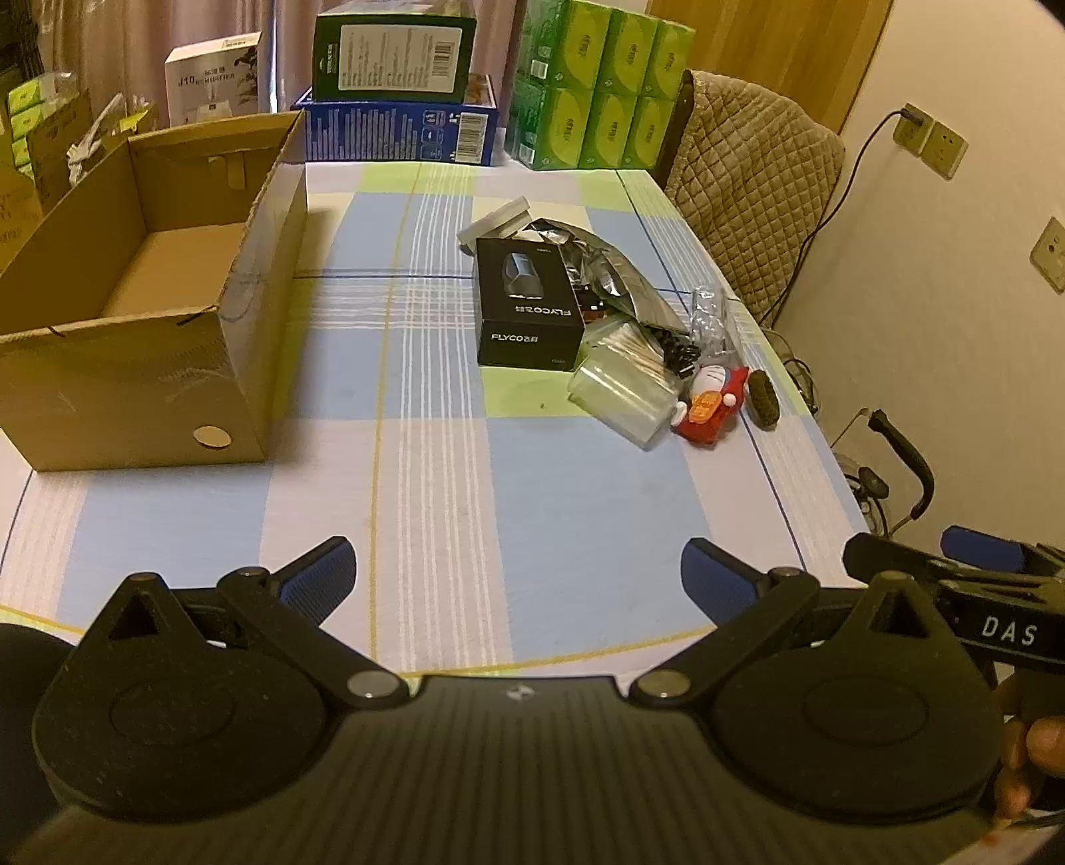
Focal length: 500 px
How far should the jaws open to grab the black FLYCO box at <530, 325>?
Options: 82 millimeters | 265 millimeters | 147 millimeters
82 millimeters
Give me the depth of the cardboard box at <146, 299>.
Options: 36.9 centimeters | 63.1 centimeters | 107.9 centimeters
36.9 centimeters
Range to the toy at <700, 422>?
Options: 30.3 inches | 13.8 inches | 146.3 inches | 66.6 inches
13.8 inches
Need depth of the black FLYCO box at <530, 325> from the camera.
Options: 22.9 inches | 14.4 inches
14.4 inches
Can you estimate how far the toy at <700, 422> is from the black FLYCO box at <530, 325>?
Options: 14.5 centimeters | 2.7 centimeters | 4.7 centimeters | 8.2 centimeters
14.5 centimeters
